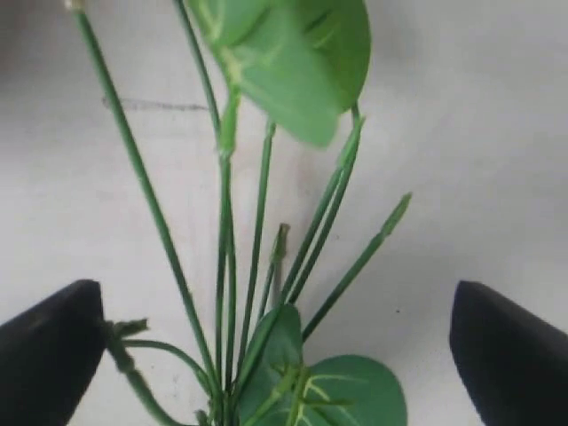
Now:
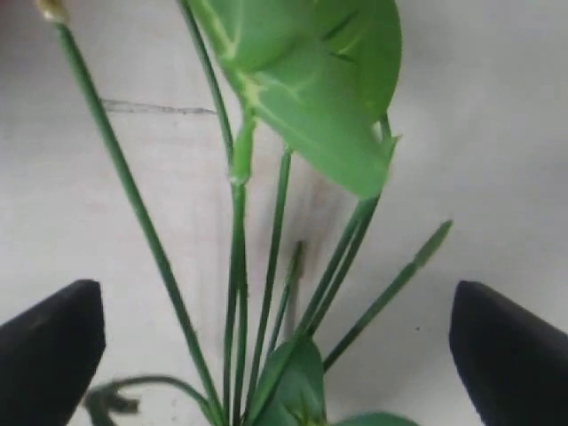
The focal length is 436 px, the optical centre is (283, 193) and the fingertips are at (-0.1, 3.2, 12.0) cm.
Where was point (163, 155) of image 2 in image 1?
[163, 148]
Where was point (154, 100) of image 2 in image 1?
[156, 98]
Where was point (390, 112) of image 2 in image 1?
[361, 100]
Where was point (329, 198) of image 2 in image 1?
[308, 187]
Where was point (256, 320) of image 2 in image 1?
[244, 298]
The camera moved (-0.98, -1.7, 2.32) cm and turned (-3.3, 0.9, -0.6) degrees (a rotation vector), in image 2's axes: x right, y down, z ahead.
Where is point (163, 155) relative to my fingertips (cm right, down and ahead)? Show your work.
In image 1: (163, 148)
Lens distortion: small
Corrected for the turn = (163, 148) rotated by (3.3, -0.9, 0.6) degrees = (155, 121)
Parallax in y = 121 - 155 = -34 px
Pixels from centre = 121 - 193 = -72 px
Depth = (focal length * move down - pixels from centre * move ahead) / parallax = (436 * (-1.7) - (-72) * 2.32) / (-34) = (-741.2 - (-167.04)) / (-34) = -574.16 / (-34) = 16.9 cm
Right of the camera = (x - centre x) * depth / focal length = (163 - 283) * 16.9 / 436 = -4.7 cm
Down from the camera = (y - centre y) * depth / focal length = (155 - 193) * 16.9 / 436 = -1.5 cm
From the fingertips = (right, down, depth) - fingertips = (-4.7, -1.5, 16.9) - (-0.1, 3.2, 12.0) = (-4.6, -4.7, 4.9) cm
Between the fingers? no
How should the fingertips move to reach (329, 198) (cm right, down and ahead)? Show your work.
In image 1: (308, 187)
Lens distortion: small
Corrected for the turn = (308, 187) rotated by (3.3, -0.9, 0.6) degrees = (301, 162)
Parallax in y = 162 - 198 = -36 px
Pixels from centre = 162 - 193 = -31 px
Depth = (focal length * move down - pixels from centre * move ahead) / parallax = (436 * (-1.7) - (-31) * 2.32) / (-36) = (-741.2 - (-71.92)) / (-36) = -669.28 / (-36) = 18.6 cm
Right of the camera = (x - centre x) * depth / focal length = (329 - 283) * 18.6 / 436 = 2.0 cm
Down from the camera = (y - centre y) * depth / focal length = (198 - 193) * 18.6 / 436 = 0.2 cm
From the fingertips = (right, down, depth) - fingertips = (2.0, 0.2, 18.6) - (-0.1, 3.2, 12.0) = (2.1, -3.0, 6.6) cm
Between the fingers? no
